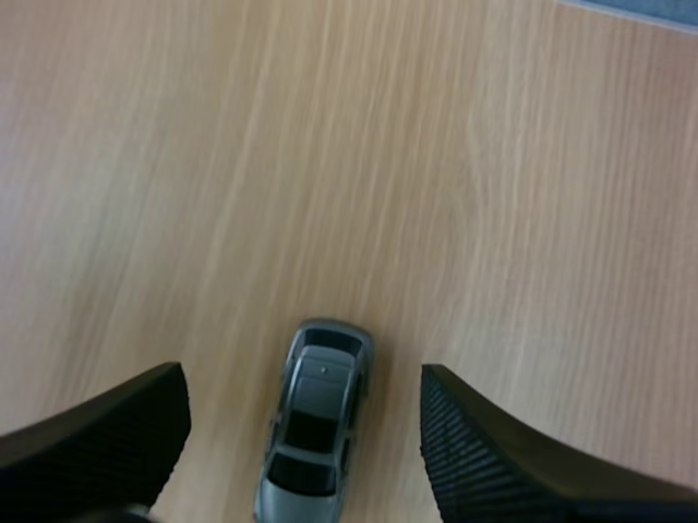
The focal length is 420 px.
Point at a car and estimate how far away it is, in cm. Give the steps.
Pixel: (325, 376)
Endpoints: (275, 416), (356, 434)
Apparent size = sqrt((356 - 275)**2 + (434 - 416)**2) = 83 px
Actual size ~ 2.4 cm
Distance from the camera = focal length * actual size / apparent size = 420 * 2.4 / 83 = 12.1 cm
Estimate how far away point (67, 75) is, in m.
0.149
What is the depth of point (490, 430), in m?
0.076
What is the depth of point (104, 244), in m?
0.144
